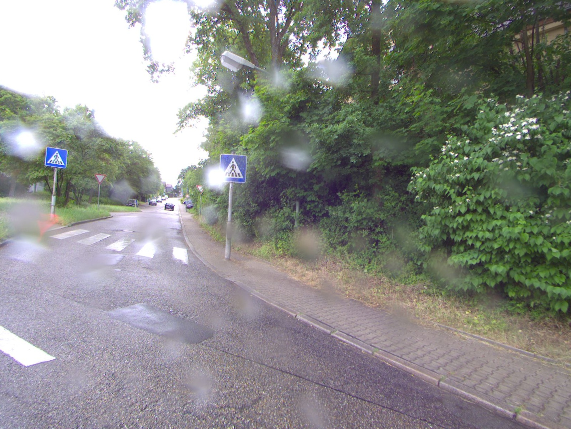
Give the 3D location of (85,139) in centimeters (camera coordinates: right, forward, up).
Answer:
(-1183, 2044, 426)

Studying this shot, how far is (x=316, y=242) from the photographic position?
10.6 meters

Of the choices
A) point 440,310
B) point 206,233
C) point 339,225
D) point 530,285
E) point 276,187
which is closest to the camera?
point 530,285

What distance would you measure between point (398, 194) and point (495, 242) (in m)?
2.71

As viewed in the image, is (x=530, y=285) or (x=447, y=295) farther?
(x=447, y=295)

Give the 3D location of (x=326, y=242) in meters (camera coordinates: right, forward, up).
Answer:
(1.16, 10.08, -0.78)

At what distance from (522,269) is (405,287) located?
2.32 meters

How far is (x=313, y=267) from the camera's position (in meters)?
9.33

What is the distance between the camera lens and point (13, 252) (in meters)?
7.99

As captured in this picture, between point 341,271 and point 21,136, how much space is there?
669 inches

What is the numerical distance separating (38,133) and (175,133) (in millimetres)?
13786

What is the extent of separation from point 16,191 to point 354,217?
50.9 metres

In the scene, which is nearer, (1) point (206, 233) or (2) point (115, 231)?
(2) point (115, 231)

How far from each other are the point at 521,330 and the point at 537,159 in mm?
2487

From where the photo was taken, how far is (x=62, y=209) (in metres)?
19.0

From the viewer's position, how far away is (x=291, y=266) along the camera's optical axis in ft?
31.4

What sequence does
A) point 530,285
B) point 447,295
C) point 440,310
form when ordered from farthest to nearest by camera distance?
point 447,295 → point 440,310 → point 530,285

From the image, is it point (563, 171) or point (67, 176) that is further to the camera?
point (67, 176)

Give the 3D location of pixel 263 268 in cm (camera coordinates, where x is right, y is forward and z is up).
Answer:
(-63, 986, -147)

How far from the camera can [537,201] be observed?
18.0 feet

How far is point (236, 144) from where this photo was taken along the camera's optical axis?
1370 centimetres

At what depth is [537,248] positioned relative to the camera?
5.34 m

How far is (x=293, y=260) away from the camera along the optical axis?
10.3 m
